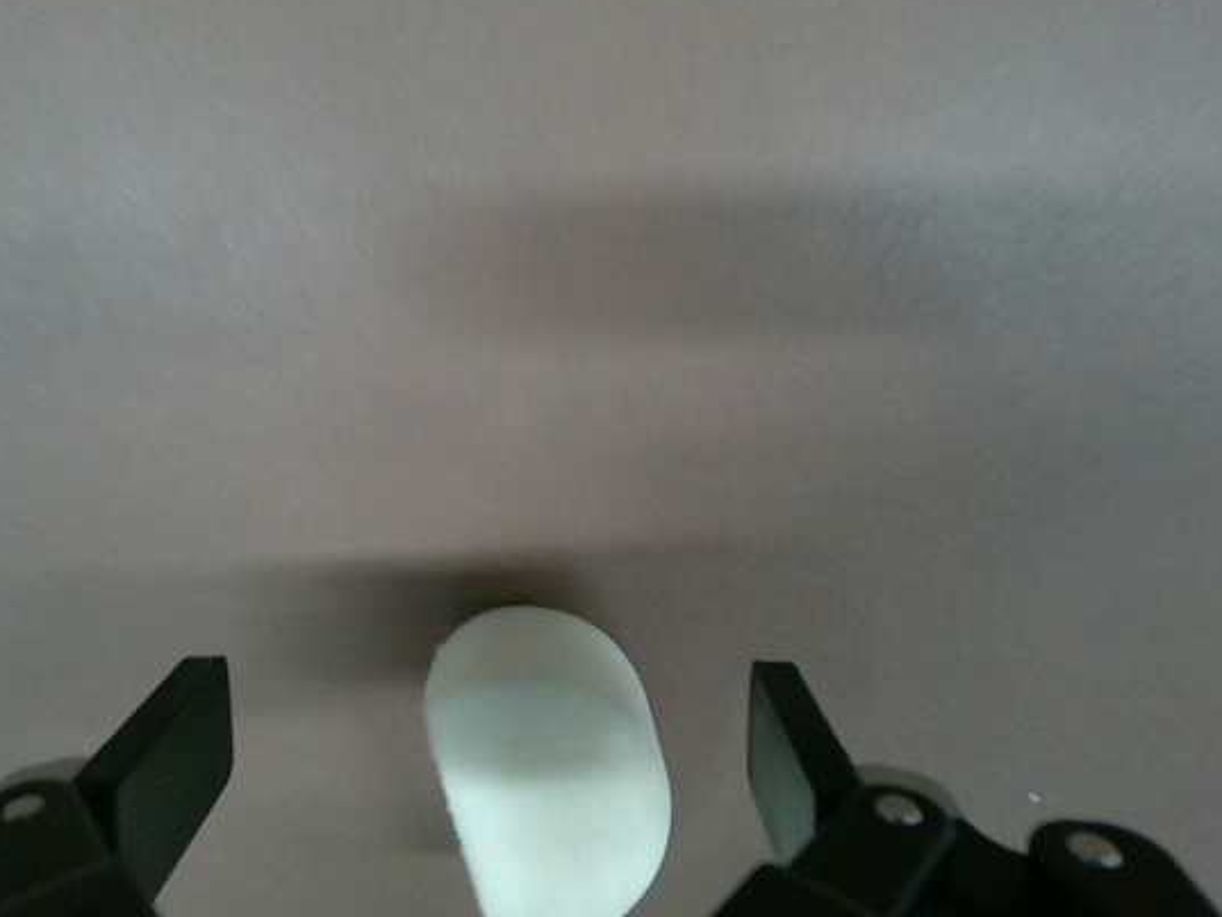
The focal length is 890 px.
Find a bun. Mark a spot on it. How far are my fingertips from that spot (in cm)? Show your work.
Where the fingertips would meet: at (488, 714), depth: about 16.4 cm
Bun: at (549, 758), depth: about 16.8 cm
Ahead = object depth - fingertip depth = 16.8 - 16.4 = 0.4 cm
Right of the fingertips: about 1.1 cm
Down from the fingertips: about 1.0 cm
Straight-line distance = sqrt(ahead^2 + right^2 + down^2) = sqrt(0.4^2 + 1.1^2 + 1.0^2) = 1.5 cm
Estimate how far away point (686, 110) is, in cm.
18.1
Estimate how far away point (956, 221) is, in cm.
18.7
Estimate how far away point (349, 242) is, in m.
0.18
